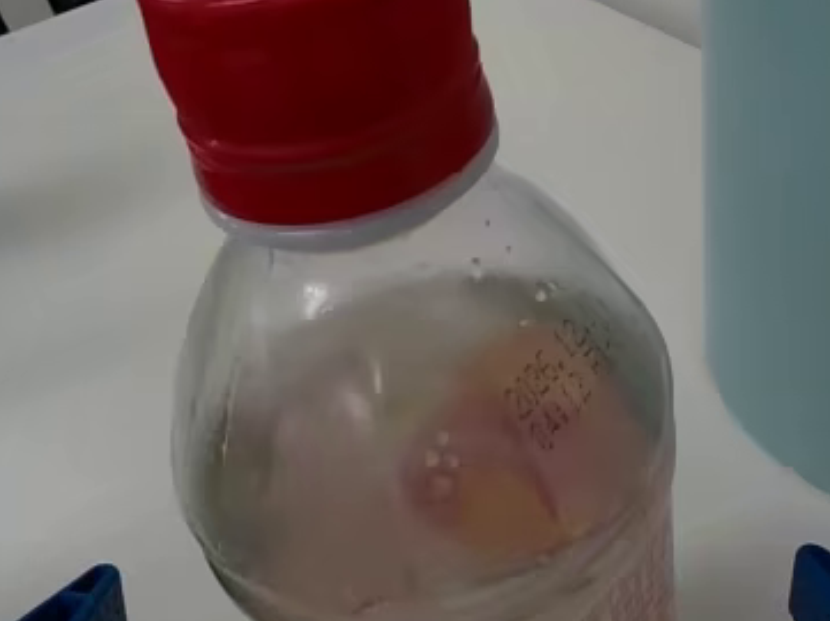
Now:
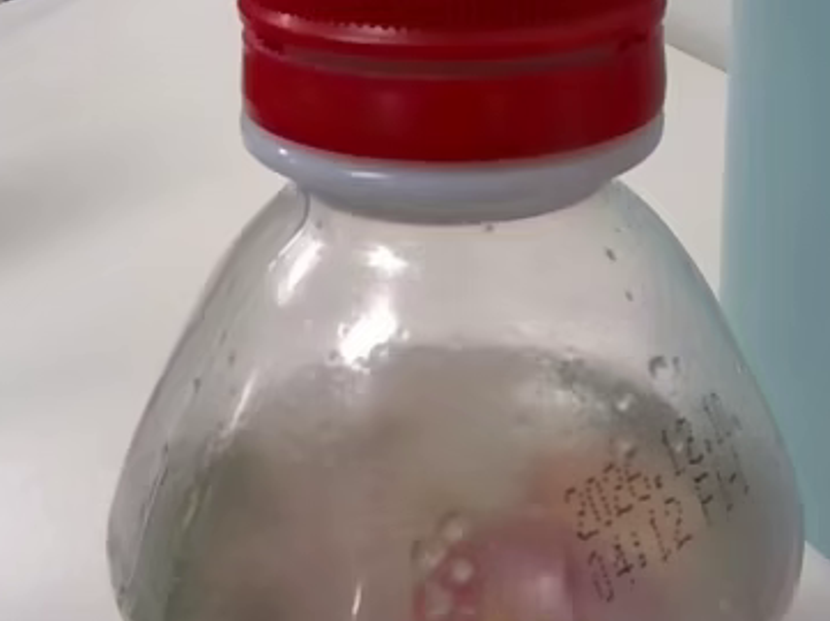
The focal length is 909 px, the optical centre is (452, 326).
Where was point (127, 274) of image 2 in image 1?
[181, 251]
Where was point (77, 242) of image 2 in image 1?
[135, 224]
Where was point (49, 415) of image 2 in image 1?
[115, 371]
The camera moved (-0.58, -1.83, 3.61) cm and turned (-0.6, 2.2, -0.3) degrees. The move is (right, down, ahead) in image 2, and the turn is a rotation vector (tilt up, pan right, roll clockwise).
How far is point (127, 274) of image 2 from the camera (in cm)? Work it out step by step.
Same point in image 1: (181, 251)
Lens distortion: small
With the camera's turn undone = (181, 251) rotated by (0.6, -2.2, 0.3) degrees = (143, 239)
Disparity in y = 239 - 274 = -35 px
Pixels from centre = 239 - 326 = -87 px
Depth = (focal length * move down - pixels from centre * move ahead) / disparity = (909 * (-1.83) - (-87) * 3.61) / (-35) = (-1663.47 - (-314.07)) / (-35) = -1349.4 / (-35) = 38.6 cm
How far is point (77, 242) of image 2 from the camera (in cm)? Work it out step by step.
Same point in image 1: (135, 224)
Lens distortion: small
With the camera's turn undone = (135, 224) rotated by (0.6, -2.2, 0.3) degrees = (95, 211)
Disparity in y = 211 - 242 = -31 px
Pixels from centre = 211 - 326 = -115 px
Depth = (focal length * move down - pixels from centre * move ahead) / disparity = (909 * (-1.83) - (-115) * 3.61) / (-31) = (-1663.47 - (-415.15)) / (-31) = -1248.32 / (-31) = 40.3 cm
